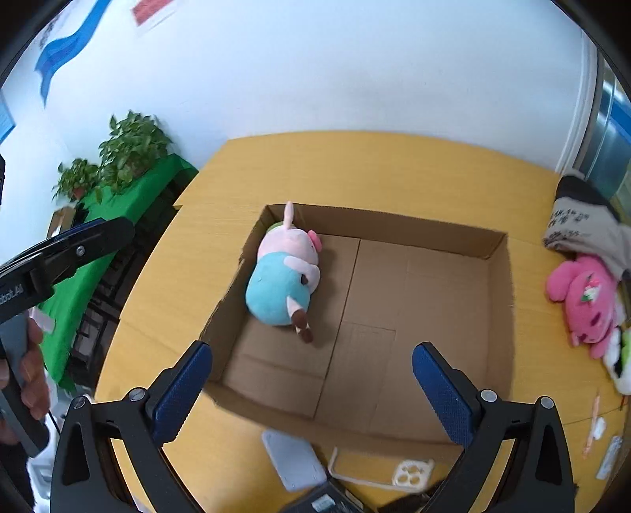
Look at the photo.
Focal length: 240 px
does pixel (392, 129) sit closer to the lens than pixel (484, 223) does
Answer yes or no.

No

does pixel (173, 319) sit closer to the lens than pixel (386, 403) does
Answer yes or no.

No

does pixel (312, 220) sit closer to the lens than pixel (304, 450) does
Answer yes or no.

No

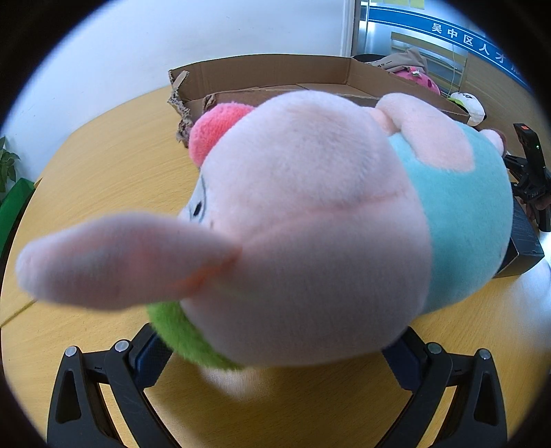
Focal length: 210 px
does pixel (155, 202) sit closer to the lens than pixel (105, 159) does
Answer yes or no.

Yes

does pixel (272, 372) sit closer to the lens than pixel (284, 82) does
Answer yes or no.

Yes

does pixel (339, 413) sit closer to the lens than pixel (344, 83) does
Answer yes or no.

Yes

